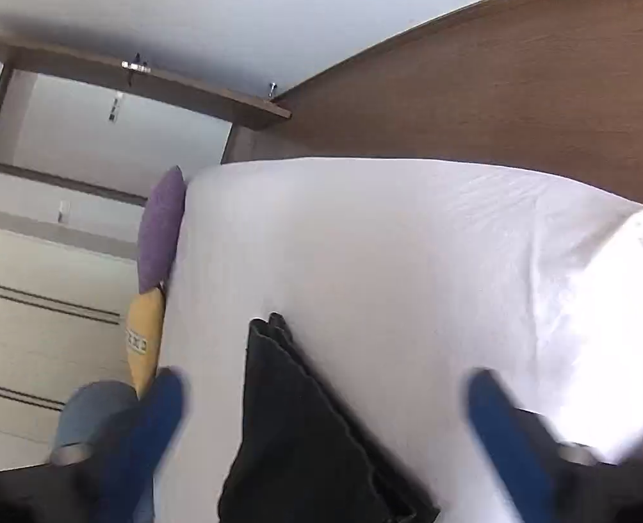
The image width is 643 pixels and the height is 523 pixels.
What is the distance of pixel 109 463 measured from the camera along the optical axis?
0.06m

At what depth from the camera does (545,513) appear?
0.175ft

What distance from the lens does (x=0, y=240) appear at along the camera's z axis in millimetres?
1729

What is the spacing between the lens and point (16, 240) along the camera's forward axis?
70.40 inches
